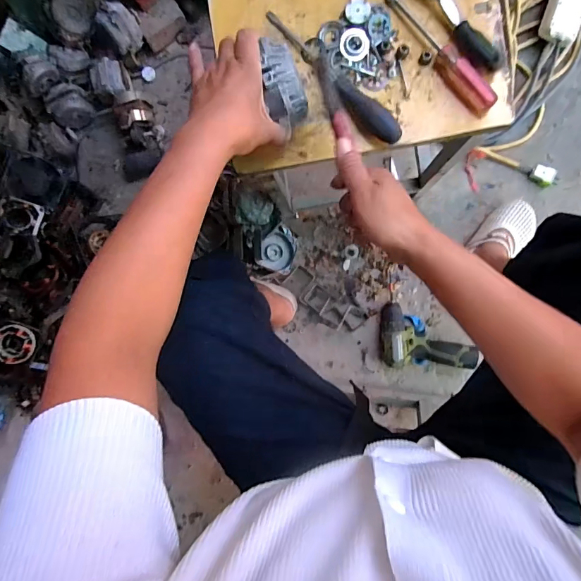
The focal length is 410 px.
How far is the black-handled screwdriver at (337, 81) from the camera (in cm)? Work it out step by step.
Opposite edges: (265, 14), (394, 144)
Real size across the view ≈ 21.4 cm
Apparent size = sqrt((394 - 265)^2 + (144 - 14)^2) = 183 px
Distance from the camera = focal length * real size / apparent size = 410 * 21.4 / 183 = 47.9 cm
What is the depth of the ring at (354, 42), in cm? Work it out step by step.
Opposite edges: (354, 27), (354, 62)
Real size across the view ≈ 4.1 cm
Apparent size = 62 - 27 = 35 px
Distance from the camera = focal length * real size / apparent size = 410 * 4.1 / 35 = 48.0 cm
